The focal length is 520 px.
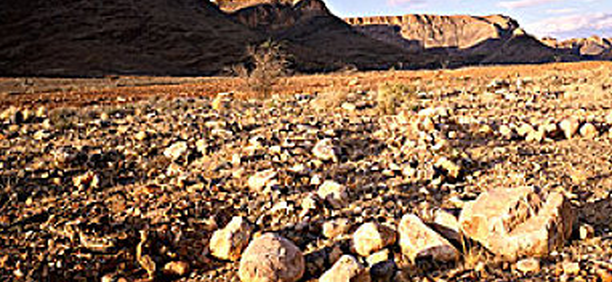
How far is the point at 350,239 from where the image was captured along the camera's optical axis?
4.17 m

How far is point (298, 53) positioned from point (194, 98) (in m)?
50.9

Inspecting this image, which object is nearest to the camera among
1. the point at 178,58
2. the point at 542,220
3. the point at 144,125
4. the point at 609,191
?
the point at 542,220

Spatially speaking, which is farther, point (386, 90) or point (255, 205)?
point (386, 90)

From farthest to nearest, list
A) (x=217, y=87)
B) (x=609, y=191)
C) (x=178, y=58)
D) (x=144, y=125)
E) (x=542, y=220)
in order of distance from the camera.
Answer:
1. (x=178, y=58)
2. (x=217, y=87)
3. (x=144, y=125)
4. (x=609, y=191)
5. (x=542, y=220)

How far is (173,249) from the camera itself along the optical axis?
4.49 meters

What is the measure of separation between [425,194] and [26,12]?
6842 centimetres

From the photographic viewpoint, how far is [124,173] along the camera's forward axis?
627 centimetres

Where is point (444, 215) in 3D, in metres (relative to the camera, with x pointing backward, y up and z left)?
(-4.12, -0.60, -1.13)

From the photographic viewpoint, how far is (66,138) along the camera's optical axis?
7865 millimetres

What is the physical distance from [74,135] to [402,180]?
498cm

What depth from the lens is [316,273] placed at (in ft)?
12.6

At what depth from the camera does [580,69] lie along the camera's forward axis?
60.9 feet

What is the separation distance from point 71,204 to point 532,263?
4225 millimetres

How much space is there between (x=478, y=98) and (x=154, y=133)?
22.0ft

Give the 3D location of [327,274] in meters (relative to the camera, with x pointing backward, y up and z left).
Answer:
(-3.49, -0.87, -0.16)

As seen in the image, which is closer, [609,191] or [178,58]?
[609,191]

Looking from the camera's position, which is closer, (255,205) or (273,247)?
(273,247)

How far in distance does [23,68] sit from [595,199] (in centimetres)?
5723

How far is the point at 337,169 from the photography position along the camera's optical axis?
5760 millimetres

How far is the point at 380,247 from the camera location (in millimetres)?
3886

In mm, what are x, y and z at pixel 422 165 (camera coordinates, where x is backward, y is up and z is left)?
(-5536, -270, -1269)

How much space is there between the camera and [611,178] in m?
4.73
